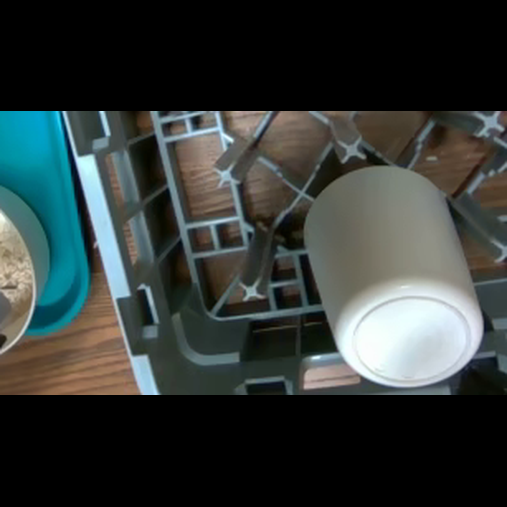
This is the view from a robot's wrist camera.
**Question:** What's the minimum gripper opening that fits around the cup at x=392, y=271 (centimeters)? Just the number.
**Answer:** 6.1

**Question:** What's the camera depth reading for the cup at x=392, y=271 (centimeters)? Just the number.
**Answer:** 20.4

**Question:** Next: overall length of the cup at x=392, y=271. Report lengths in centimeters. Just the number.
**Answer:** 10.1

